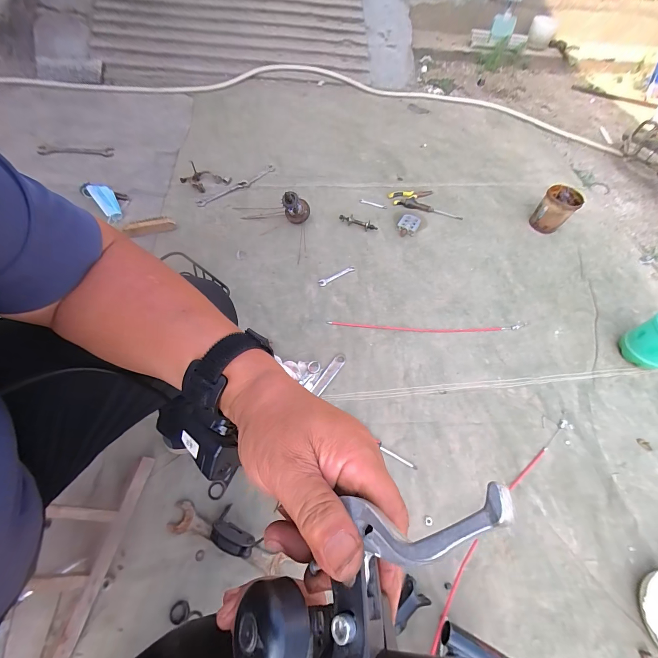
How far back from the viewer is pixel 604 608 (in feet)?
1.955

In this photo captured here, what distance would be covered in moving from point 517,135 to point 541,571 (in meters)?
1.582

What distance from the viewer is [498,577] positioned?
23.89 inches

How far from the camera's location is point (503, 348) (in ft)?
2.895

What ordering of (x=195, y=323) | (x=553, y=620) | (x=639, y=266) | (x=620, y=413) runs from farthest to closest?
(x=639, y=266), (x=620, y=413), (x=553, y=620), (x=195, y=323)

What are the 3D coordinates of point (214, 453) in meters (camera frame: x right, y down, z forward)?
(-0.084, 0.092, 0.224)

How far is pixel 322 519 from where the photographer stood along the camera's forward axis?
14.4cm

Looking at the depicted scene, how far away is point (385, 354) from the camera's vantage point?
0.843 meters

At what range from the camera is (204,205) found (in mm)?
1121

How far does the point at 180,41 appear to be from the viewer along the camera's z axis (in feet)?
5.383

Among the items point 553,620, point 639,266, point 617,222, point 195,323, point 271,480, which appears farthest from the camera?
point 617,222

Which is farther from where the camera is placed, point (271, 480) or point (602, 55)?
point (602, 55)

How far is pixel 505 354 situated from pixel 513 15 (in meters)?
1.767

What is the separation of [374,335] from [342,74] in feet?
4.586

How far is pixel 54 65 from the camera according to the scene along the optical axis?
149.1 cm

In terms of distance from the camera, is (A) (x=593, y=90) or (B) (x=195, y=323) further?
(A) (x=593, y=90)

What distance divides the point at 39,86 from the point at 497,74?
2258 mm

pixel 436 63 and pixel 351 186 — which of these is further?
pixel 436 63

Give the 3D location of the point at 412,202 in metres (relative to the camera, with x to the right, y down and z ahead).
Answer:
(0.310, -0.468, 1.129)

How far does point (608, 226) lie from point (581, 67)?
1.173m

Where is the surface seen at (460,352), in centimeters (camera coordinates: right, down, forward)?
(37.3, 6.6, 86.2)

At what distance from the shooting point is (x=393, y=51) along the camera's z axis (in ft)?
4.605

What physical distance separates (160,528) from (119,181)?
1.256 metres
